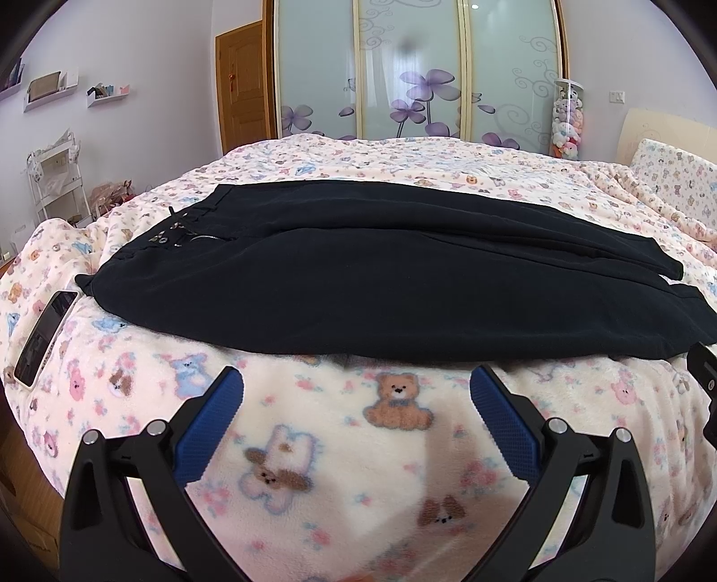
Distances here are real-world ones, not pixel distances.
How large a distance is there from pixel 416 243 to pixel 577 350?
191 mm

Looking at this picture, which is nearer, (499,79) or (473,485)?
(473,485)

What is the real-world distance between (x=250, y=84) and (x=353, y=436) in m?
3.38

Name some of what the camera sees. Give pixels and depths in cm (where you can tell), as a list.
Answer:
- flowered glass wardrobe (412,72)
- phone (45,336)
- pink teddy-bear blanket (395,448): 11.7 cm

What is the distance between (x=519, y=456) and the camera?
0.06 m

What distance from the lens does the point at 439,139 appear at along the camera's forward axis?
116.1 centimetres

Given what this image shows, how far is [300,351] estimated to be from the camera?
163mm

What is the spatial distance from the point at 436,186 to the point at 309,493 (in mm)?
548

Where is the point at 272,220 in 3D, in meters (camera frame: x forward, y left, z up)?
(0.334, 0.109, 0.094)

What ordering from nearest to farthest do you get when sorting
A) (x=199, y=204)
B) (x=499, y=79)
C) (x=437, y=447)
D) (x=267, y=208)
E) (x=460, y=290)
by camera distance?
(x=437, y=447), (x=460, y=290), (x=267, y=208), (x=199, y=204), (x=499, y=79)

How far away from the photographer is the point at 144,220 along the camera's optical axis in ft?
1.31

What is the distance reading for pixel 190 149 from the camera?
2.32m

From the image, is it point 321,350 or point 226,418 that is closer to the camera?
point 226,418

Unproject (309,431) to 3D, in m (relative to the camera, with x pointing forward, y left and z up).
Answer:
(0.123, 0.024, -0.068)

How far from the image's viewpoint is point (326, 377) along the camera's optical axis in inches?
5.96

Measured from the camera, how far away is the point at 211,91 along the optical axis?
2300 millimetres

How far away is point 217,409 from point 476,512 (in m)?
0.12

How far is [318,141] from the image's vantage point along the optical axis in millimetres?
1039
